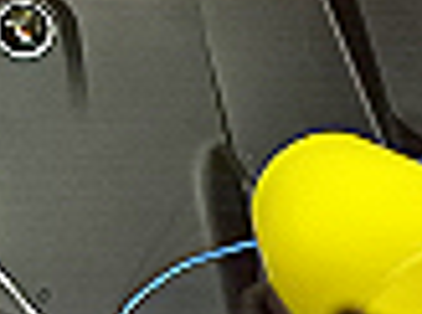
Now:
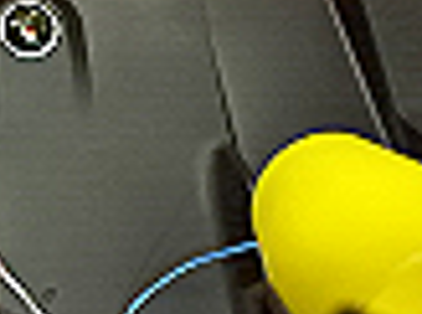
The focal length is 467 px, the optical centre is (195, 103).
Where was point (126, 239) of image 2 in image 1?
[121, 239]
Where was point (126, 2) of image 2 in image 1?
[121, 2]
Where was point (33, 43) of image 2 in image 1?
[28, 43]
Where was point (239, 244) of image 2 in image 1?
[234, 244]
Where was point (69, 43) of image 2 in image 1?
[64, 43]
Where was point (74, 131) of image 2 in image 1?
[69, 131]
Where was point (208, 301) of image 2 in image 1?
[203, 300]
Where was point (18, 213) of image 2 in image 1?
[12, 213]
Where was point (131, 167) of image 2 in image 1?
[126, 167]
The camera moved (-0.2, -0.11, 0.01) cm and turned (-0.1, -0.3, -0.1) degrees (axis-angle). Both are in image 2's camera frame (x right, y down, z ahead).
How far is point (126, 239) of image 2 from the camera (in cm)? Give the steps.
Match in image 1: (121, 239)
Lens distortion: small
Corrected for the turn = (121, 239) rotated by (0.1, 0.3, 0.1) degrees = (123, 238)
Parallax in x = 123 - 126 = -3 px, too small to triangulate
Estimated depth ≈ 39.9 cm
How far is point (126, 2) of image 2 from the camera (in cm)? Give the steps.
Match in image 1: (121, 2)
Lens distortion: small
Corrected for the turn = (121, 2) rotated by (0.1, 0.3, 0.1) degrees = (124, 1)
Parallax in x = 124 - 126 = -2 px, too small to triangulate
Estimated depth ≈ 46.1 cm
